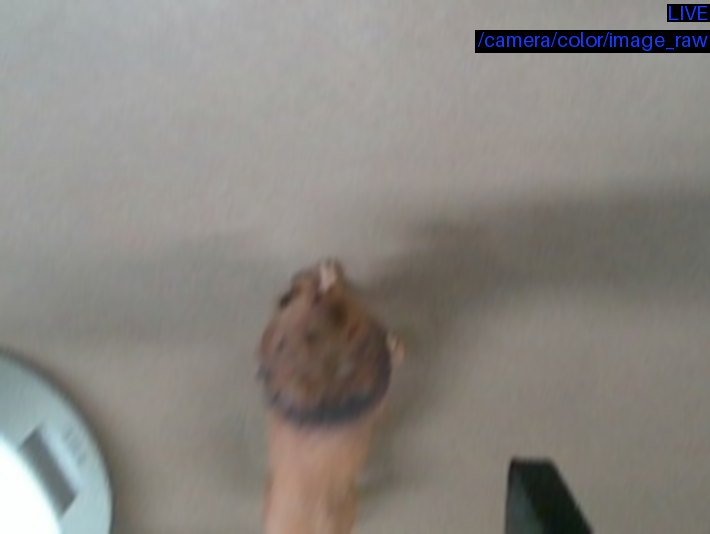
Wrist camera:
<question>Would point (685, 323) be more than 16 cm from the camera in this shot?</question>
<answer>yes</answer>
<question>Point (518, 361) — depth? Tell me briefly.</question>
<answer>Point (518, 361) lies at roughly 29 cm from the camera.</answer>
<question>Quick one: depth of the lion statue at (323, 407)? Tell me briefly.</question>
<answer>The z-distance from the camera to the lion statue at (323, 407) is 22 cm.</answer>
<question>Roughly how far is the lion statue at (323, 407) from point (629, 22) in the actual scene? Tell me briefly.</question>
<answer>The vector from the lion statue at (323, 407) to point (629, 22) has a length of 13 cm.</answer>
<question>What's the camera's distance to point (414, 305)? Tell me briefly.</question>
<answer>In camera coordinates, point (414, 305) has a depth of 28 cm.</answer>
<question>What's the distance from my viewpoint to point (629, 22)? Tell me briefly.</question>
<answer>The camera is separated from point (629, 22) by 25 cm.</answer>
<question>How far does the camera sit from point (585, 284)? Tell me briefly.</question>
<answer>The camera is separated from point (585, 284) by 27 cm.</answer>
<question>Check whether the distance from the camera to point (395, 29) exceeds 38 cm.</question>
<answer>no</answer>
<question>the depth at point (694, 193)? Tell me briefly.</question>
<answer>Measured from the camera, point (694, 193) is 26 cm away.</answer>
